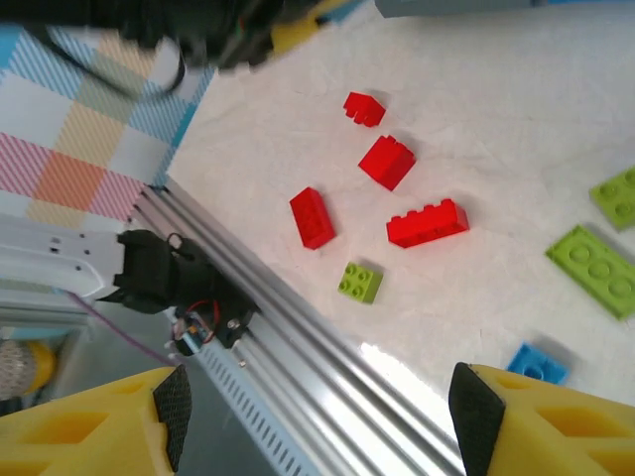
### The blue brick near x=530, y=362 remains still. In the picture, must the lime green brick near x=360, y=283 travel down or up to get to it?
down

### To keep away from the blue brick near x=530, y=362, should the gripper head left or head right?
left

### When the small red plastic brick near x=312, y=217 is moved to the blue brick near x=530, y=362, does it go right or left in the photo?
right

